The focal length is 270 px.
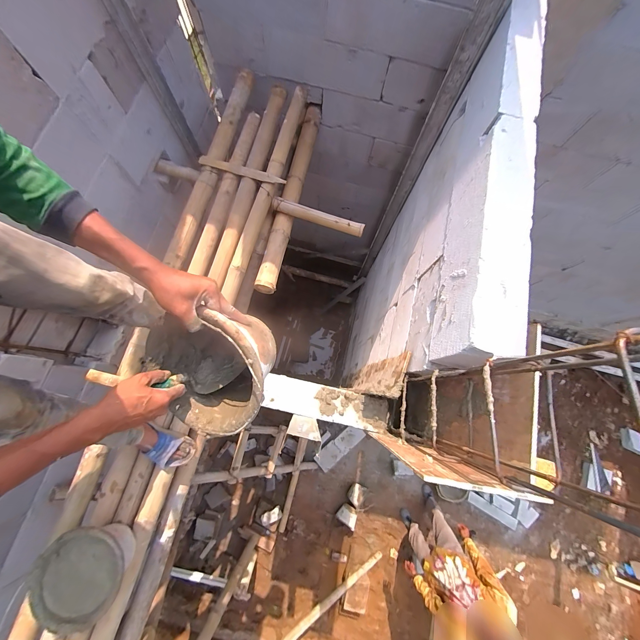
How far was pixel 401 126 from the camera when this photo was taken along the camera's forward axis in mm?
1476

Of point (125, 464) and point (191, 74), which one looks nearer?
point (125, 464)

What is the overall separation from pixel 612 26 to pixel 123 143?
1.803 meters

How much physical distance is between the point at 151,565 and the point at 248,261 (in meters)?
1.247

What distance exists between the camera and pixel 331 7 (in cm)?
109.8

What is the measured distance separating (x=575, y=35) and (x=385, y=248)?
1.334 m

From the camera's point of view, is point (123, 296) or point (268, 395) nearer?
point (123, 296)

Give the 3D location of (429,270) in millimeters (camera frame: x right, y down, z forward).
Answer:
(352, -160, 875)

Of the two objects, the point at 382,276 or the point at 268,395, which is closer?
the point at 268,395

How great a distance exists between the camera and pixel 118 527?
93.4 centimetres

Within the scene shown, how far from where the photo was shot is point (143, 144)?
1.175 metres

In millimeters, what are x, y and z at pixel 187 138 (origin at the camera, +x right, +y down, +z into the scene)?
(-686, -938, 1412)

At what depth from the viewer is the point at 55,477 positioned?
1200mm

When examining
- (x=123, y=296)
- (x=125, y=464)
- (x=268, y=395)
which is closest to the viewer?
(x=123, y=296)

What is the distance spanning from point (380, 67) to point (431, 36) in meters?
0.233

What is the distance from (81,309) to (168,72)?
4.018ft

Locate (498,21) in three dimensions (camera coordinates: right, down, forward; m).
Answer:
(0.529, -0.884, 0.807)

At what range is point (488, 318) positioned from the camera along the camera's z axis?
1.747 ft

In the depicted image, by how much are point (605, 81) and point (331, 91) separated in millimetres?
1144

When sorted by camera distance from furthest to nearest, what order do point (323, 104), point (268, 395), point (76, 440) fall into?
point (323, 104) → point (268, 395) → point (76, 440)

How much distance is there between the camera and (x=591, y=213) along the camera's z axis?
1.703 metres

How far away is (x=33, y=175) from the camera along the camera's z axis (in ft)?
1.109

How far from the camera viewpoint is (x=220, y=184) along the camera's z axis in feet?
4.087
